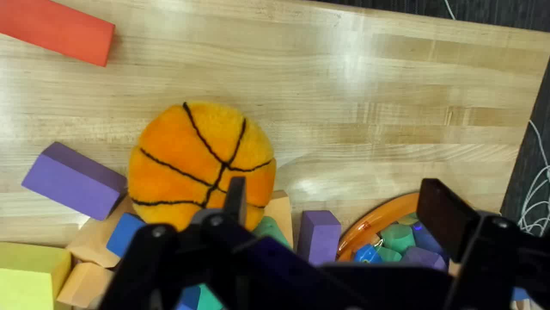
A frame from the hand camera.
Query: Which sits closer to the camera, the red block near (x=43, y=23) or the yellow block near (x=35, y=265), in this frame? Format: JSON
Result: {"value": "red block"}
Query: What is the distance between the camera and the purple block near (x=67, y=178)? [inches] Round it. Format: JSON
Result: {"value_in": 12}
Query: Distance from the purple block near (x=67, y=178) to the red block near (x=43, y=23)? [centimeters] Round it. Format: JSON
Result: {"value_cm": 13}
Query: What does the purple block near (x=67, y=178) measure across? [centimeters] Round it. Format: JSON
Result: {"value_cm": 5}
